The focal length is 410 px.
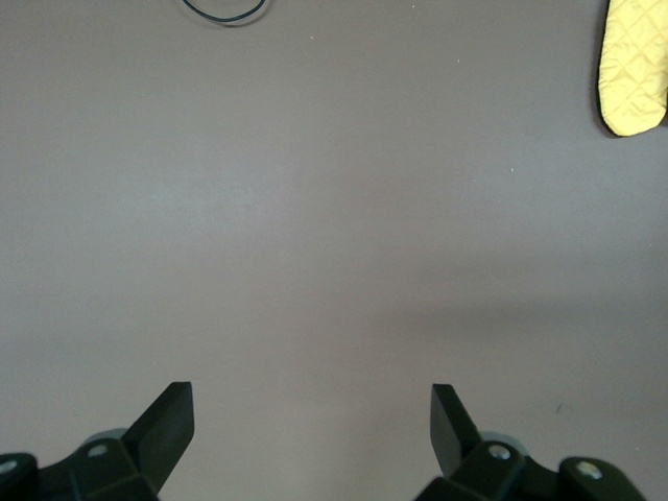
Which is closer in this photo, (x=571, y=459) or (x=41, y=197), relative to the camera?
(x=571, y=459)

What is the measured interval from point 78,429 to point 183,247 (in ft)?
1.124

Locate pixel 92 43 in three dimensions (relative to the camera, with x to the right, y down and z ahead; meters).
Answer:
(-0.367, -0.317, 0.600)

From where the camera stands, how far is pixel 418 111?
60.1cm

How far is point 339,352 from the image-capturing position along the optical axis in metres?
0.628

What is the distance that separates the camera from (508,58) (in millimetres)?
594

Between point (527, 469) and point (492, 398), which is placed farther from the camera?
point (492, 398)

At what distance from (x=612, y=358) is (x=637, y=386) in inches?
2.39

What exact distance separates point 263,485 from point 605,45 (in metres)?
0.845

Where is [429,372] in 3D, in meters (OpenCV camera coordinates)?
(0.144, 0.182, 0.629)

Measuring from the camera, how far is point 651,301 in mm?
616

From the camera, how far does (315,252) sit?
61.7 centimetres

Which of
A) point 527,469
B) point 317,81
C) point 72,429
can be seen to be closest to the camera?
point 527,469

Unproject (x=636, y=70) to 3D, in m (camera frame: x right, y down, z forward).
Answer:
(0.431, -0.266, 0.579)

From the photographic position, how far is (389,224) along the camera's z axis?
0.612 metres

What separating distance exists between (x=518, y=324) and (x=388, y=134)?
35.2 centimetres

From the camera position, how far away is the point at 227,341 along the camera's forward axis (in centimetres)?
63.0

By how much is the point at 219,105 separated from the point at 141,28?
0.163 metres

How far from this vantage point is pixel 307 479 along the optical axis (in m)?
0.645

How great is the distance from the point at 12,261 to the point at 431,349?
66.8 centimetres

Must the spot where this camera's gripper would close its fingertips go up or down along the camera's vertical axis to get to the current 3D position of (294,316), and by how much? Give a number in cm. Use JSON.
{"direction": "down", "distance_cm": 3.3}

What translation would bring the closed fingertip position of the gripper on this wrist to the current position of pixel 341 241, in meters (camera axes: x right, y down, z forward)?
(0.017, -0.083, 0.451)

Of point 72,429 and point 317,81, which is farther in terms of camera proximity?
point 72,429

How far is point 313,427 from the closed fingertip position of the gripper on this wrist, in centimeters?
51.9

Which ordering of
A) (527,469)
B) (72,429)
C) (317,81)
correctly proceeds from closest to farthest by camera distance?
(527,469) → (317,81) → (72,429)

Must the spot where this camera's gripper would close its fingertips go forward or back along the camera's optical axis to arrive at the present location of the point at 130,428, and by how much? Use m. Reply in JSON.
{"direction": "back", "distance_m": 0.047}

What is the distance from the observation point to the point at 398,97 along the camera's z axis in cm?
59.9
